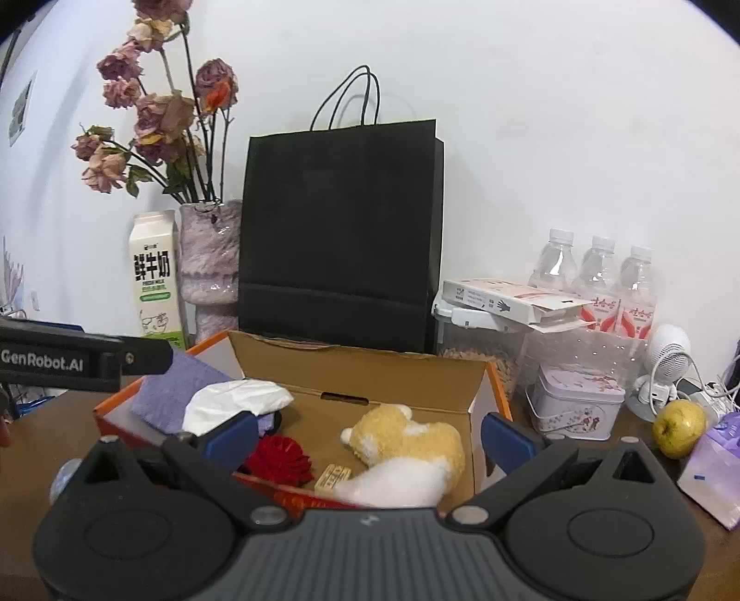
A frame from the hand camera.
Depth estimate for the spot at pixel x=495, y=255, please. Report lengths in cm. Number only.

43.4

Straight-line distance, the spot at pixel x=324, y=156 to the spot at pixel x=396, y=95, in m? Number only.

0.166

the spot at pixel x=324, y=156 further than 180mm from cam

Yes

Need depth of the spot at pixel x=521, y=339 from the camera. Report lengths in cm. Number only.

34.8

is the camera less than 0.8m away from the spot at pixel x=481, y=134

Yes

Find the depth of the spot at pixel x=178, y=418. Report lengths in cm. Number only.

27.5

